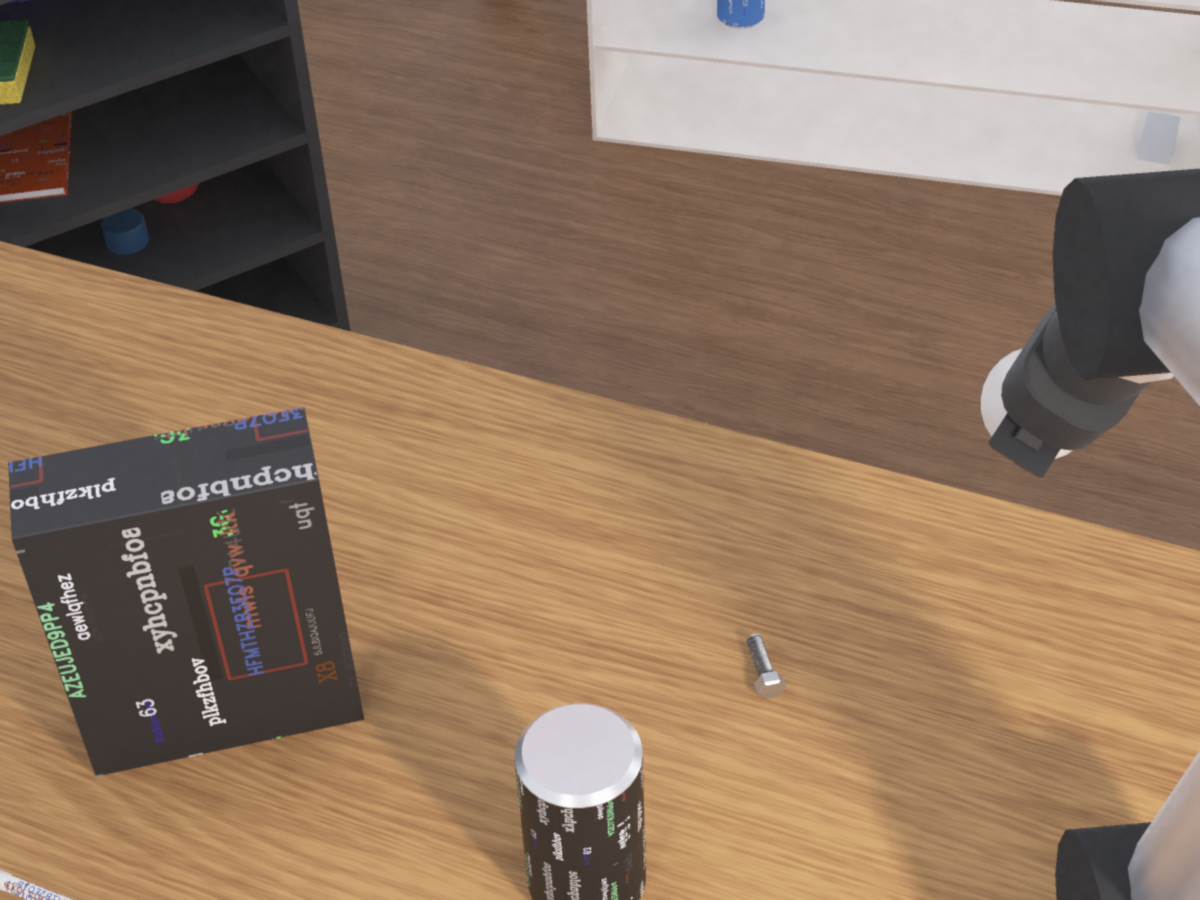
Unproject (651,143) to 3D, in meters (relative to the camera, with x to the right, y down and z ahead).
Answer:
(0.073, -0.434, 2.834)

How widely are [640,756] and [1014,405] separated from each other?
10.79 inches

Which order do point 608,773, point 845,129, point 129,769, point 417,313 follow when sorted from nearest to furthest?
point 608,773 < point 129,769 < point 417,313 < point 845,129

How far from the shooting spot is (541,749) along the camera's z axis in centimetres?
102.9

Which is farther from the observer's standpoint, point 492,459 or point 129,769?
point 492,459

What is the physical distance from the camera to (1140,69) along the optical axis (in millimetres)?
2657

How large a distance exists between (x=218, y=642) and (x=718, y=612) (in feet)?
1.03

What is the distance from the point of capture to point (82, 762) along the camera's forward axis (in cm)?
118.4

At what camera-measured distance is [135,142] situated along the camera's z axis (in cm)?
216.7

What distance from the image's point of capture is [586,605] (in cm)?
125.8

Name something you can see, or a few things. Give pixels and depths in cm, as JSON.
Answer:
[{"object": "bolt", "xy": [764, 669], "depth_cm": 120.2}, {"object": "box", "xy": [187, 589], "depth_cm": 108.7}]

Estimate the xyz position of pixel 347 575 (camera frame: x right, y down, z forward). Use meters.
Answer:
(-0.162, 0.080, 1.283)

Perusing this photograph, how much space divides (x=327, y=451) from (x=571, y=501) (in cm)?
17.5

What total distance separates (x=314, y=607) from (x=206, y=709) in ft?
0.33

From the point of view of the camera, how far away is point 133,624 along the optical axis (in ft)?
3.59

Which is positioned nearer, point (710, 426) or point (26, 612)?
point (26, 612)

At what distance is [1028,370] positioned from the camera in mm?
1041

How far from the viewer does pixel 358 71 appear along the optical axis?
9.833ft
